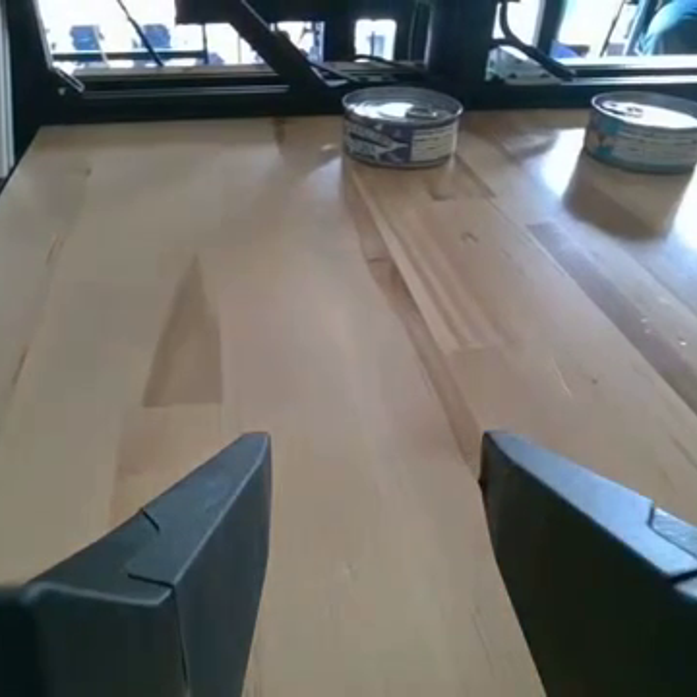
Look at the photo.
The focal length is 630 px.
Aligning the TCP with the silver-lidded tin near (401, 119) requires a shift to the right.
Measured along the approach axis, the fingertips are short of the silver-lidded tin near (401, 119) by 36 centimeters.
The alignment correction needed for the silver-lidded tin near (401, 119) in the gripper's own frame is 4 centimeters right and 5 centimeters up.
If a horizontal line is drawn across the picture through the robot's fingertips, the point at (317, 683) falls below it.
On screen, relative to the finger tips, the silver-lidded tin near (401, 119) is higher.
